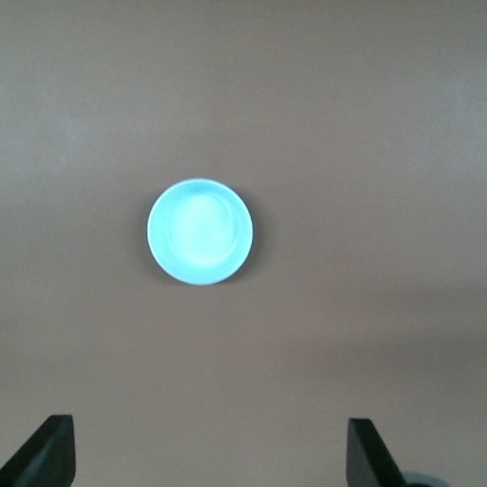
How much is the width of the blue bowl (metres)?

0.122 metres

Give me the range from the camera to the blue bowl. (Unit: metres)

0.565 metres

